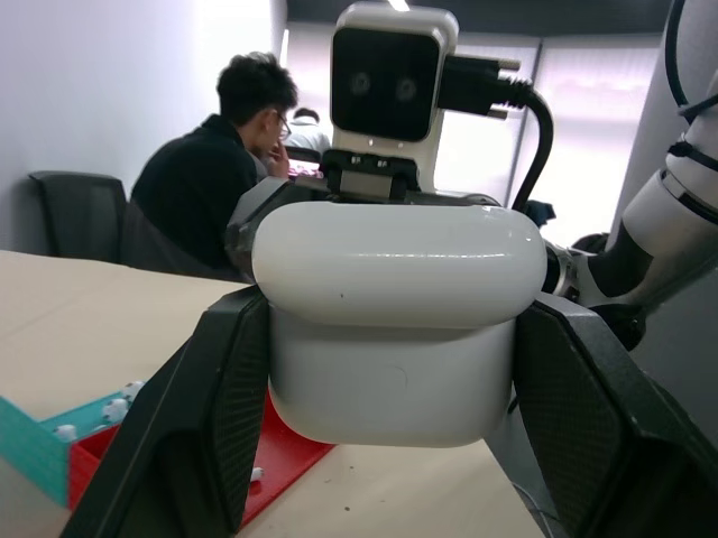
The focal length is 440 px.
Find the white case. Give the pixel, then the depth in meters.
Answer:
[393,326], 0.081 meters

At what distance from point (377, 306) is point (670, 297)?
30.1 cm

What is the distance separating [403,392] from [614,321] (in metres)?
0.27

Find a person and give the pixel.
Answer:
[213, 185]

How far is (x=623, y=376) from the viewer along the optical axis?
0.207 ft

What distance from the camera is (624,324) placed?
11.55 inches

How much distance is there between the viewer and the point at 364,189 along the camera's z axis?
0.535 feet

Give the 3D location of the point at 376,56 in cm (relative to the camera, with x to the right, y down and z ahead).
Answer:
(0.7, -7.7, 15.7)

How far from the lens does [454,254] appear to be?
7.6cm

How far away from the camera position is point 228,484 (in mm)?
66

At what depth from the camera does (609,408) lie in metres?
0.06

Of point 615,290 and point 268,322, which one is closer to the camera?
point 268,322

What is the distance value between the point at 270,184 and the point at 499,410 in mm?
122

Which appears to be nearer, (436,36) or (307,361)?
(307,361)

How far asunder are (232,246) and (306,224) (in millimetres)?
77

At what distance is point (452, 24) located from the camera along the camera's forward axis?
6.02 inches

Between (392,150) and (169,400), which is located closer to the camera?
(169,400)

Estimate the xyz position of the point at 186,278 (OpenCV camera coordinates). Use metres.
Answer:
(-0.288, 0.011, 0.750)

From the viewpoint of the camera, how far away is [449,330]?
83 millimetres
